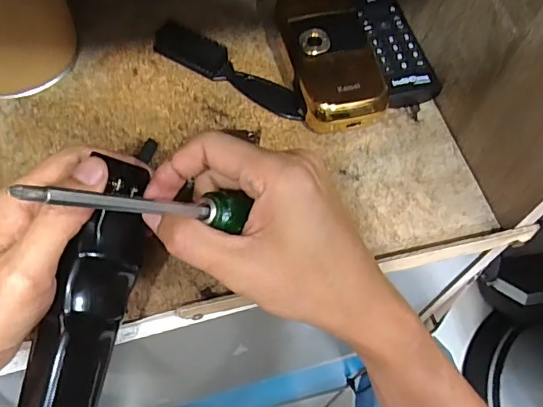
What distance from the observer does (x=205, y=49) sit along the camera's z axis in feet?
1.265

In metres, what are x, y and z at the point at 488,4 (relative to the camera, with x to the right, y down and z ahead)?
(0.135, -0.123, 0.315)

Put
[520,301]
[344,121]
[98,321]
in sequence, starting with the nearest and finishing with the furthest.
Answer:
[98,321]
[344,121]
[520,301]

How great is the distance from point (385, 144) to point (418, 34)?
0.330ft

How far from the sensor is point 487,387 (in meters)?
1.111

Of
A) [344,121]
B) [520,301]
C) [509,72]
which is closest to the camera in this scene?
[509,72]

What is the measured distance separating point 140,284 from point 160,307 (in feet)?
0.066

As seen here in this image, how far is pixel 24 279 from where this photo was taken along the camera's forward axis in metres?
0.227

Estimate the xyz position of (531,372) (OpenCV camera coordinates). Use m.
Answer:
(0.582, 0.380, 1.118)

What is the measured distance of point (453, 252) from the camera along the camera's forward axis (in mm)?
324

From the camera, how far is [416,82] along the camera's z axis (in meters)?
0.380

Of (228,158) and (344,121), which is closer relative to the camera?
(228,158)

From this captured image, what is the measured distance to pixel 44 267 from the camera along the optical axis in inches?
9.18

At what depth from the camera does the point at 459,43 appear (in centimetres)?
35.1

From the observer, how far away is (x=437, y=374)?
269mm

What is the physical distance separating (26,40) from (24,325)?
216mm

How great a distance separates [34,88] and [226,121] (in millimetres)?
150

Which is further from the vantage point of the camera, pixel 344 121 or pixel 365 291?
pixel 344 121

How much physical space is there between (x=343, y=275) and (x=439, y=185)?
5.69 inches

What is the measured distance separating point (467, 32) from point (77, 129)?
28.4 centimetres

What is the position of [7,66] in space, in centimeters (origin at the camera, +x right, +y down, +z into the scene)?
(-18.9, -9.8, 35.8)

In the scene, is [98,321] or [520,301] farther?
[520,301]

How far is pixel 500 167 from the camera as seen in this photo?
331mm
